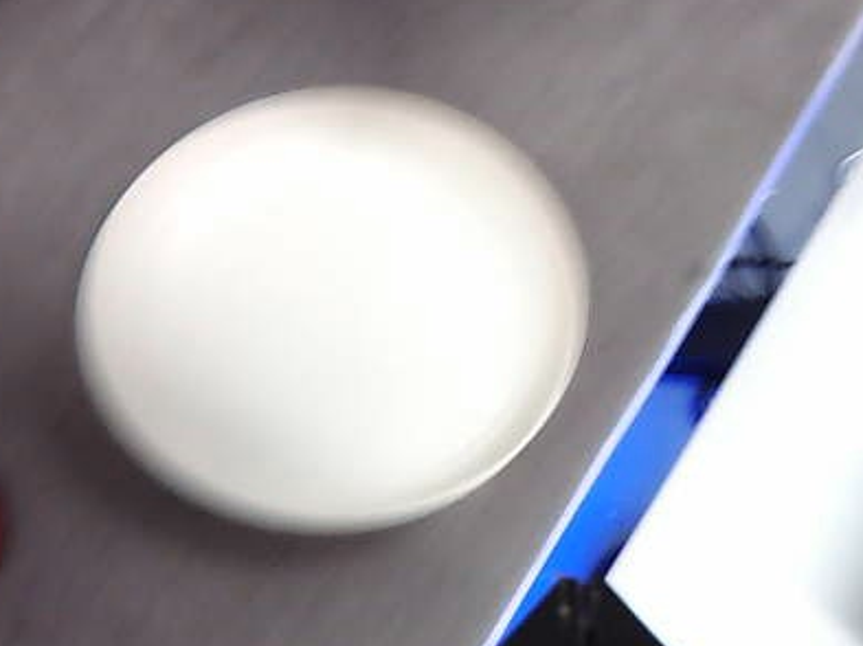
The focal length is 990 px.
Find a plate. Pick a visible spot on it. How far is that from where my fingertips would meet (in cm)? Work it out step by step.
Where the fingertips would meet: pixel (580, 611), depth: about 13.3 cm
Plate: pixel (332, 297), depth: about 42.8 cm
Forward = object depth - fingertip depth = 42.8 - 13.3 = 29.5 cm
Right of the fingertips: about -10.6 cm
Down from the fingertips: about -7.5 cm
Straight-line distance = sqrt(forward^2 + right^2 + down^2) = sqrt(29.5^2 + (-10.6)^2 + (-7.5)^2) = 32.2 cm
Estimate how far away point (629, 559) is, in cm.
40.9
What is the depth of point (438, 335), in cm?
42.7
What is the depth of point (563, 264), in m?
0.435
